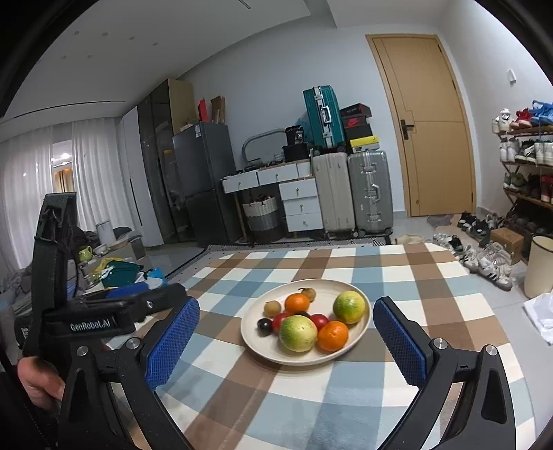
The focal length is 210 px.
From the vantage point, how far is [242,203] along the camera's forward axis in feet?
7.640

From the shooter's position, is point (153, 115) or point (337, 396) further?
point (153, 115)

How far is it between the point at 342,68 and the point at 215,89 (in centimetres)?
166.2

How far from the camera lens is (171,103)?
6.614 feet

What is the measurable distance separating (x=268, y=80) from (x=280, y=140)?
81.3 centimetres

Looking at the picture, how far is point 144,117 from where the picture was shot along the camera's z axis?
222.0 centimetres

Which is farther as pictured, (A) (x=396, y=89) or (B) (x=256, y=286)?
(A) (x=396, y=89)

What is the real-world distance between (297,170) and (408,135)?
126.4 centimetres

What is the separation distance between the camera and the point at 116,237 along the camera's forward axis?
150.4 cm

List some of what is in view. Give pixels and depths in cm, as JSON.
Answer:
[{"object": "checked tablecloth", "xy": [311, 398], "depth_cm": 18.6}, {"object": "cream plate", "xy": [252, 332], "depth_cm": 30.1}]

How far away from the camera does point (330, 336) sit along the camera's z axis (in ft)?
0.778

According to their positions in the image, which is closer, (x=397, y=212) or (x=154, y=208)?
(x=397, y=212)

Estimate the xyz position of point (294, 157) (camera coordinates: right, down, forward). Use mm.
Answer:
(72, -758, 1857)

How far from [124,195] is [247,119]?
2.505m

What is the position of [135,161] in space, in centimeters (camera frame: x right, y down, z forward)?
(-237.3, -124.0, 254.8)

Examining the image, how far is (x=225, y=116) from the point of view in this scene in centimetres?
231.6

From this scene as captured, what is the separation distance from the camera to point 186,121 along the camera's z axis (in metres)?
2.284

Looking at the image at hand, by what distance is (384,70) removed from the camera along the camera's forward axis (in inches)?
60.55
